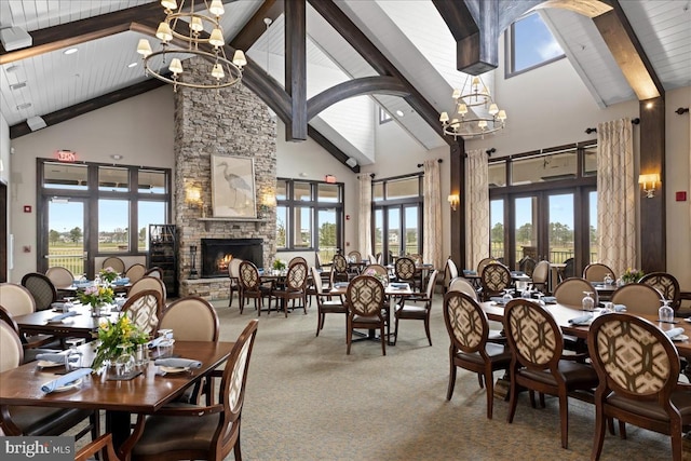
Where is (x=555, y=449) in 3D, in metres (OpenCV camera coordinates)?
(1.44, 1.50, 3.01)

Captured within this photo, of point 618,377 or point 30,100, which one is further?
point 30,100

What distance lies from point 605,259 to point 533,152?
104 inches

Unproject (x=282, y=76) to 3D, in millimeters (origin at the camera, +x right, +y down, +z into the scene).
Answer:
(-1737, -4245, 12078)

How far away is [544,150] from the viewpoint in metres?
8.98

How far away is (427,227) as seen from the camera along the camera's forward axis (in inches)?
458

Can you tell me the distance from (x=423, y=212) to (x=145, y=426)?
1028 cm

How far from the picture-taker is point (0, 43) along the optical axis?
529 cm

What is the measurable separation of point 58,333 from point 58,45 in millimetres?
4270

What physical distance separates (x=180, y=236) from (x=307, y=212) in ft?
14.2

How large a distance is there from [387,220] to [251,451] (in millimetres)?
10977

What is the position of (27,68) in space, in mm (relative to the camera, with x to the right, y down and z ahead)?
(-4756, -2422, 6570)

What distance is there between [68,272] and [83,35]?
376 cm

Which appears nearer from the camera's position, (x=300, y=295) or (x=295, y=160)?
(x=300, y=295)

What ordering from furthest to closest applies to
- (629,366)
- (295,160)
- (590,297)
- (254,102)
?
1. (295,160)
2. (254,102)
3. (590,297)
4. (629,366)

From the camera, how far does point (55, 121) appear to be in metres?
9.65

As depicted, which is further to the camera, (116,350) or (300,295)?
(300,295)

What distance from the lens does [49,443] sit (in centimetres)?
168

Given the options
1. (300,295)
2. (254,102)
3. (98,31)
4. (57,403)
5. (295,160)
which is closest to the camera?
(57,403)

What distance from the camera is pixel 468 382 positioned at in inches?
173

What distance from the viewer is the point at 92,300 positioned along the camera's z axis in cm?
393

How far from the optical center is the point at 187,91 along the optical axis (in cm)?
1022

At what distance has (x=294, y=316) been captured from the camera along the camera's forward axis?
316 inches
